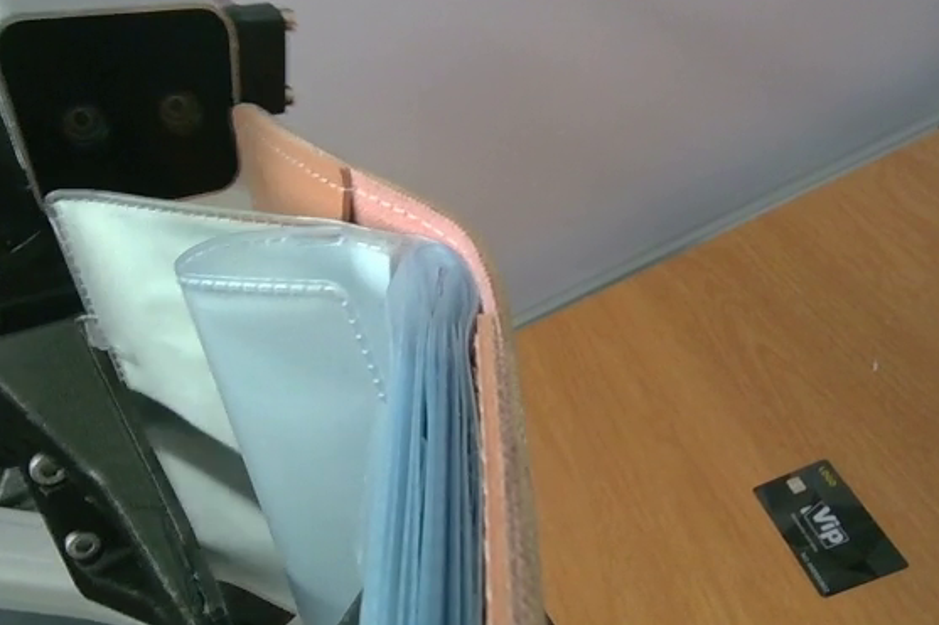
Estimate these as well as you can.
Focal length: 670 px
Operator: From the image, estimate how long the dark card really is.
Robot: 8.1 centimetres
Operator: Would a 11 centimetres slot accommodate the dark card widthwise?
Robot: yes
